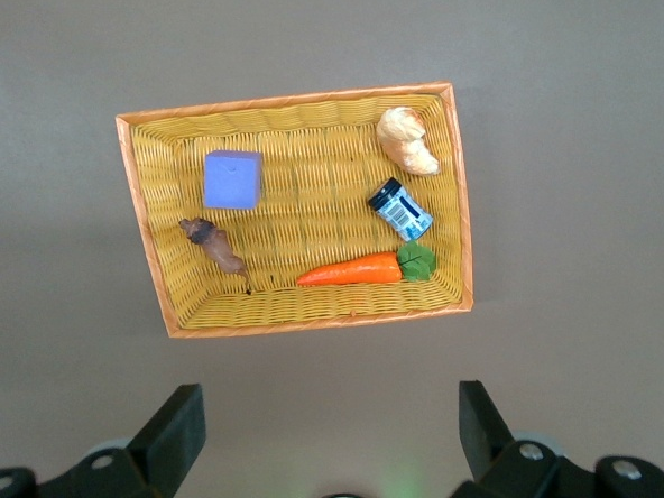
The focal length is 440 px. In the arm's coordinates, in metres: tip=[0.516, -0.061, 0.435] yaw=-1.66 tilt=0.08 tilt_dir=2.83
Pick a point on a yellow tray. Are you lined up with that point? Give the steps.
Yellow tray: at (147, 230)
Where the gripper would land: (355, 214)
Error right in the picture ≈ -0.247 m
Error up in the picture ≈ -0.004 m
Picture right, in the arm's axes = (cos(yaw), sin(yaw)) = (cos(-1.66), sin(-1.66)) = (-0.089, -0.996)
Picture up, in the arm's axes = (-sin(yaw), cos(yaw)) = (0.996, -0.089)
Move = error right · picture right + error up · picture up = -0.247 · (-0.089, -0.996) + (-0.004) · (0.996, -0.089) = (0.018, 0.246) m
Goal = tip + move = (0.516, -0.061) + (0.018, 0.246) = (0.534, 0.185) m
Distance to move = √(0.018² + 0.246²) = 0.247 m
Lined up (within 0.02 m)? 0.247 ≥ 0.02, so no
